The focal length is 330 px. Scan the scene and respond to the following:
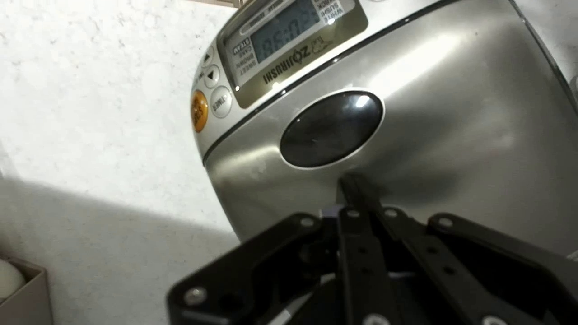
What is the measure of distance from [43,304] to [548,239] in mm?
746

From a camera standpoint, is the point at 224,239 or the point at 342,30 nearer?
the point at 342,30

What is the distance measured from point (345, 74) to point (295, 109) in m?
0.032

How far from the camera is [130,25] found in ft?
1.247

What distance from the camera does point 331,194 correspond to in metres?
0.181

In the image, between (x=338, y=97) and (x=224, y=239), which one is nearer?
(x=338, y=97)

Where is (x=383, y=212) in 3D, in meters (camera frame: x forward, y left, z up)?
(0.128, -0.036, -0.019)

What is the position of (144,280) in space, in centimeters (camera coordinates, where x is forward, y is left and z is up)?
(54.1, 23.9, -19.1)

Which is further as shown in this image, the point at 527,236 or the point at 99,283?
the point at 99,283

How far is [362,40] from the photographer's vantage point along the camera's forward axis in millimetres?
163

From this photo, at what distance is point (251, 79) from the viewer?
191 millimetres

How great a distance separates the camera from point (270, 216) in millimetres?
203

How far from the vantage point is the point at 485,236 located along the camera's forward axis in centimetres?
11.1

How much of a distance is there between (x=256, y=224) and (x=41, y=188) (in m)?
0.469

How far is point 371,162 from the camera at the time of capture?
0.169m

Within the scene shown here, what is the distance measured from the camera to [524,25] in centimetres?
15.1

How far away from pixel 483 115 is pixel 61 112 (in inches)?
19.55
